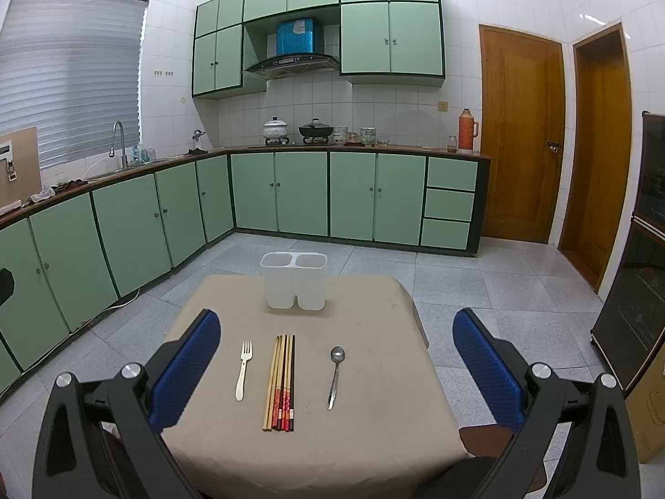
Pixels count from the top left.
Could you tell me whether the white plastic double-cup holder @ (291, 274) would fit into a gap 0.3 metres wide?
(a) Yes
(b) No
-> (a) Yes
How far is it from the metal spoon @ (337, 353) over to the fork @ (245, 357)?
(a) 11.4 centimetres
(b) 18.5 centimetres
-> (b) 18.5 centimetres
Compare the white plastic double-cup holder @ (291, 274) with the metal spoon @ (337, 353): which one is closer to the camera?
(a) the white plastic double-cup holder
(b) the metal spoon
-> (b) the metal spoon
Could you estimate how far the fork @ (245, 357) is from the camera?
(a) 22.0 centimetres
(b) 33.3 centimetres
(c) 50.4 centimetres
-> (c) 50.4 centimetres
